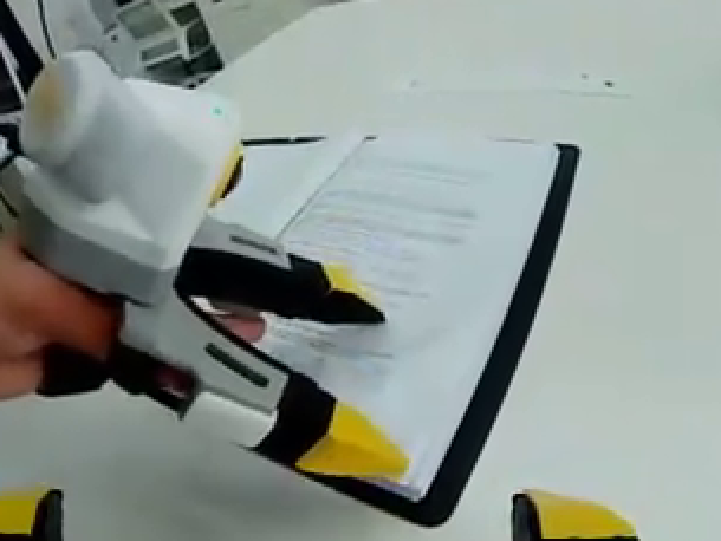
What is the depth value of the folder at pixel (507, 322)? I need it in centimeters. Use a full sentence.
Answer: In camera coordinates, the folder at pixel (507, 322) has a depth of 27.5 cm.
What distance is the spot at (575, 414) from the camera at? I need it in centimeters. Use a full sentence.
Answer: The camera sees the spot at (575, 414) at a depth of 22.5 cm.
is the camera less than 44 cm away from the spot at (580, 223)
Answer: Yes.
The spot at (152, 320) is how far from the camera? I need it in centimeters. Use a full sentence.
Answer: The picture puts the spot at (152, 320) at a depth of 16.3 cm.
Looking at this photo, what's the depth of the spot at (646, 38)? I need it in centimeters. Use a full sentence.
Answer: The range from the camera to the spot at (646, 38) is 53.9 cm.
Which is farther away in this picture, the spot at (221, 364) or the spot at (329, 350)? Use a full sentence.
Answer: Out of the spot at (221, 364) and the spot at (329, 350), the one further from the camera is the spot at (329, 350).
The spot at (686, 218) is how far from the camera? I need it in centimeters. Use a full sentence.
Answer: By my estimate, the spot at (686, 218) is 29.7 cm from the camera.
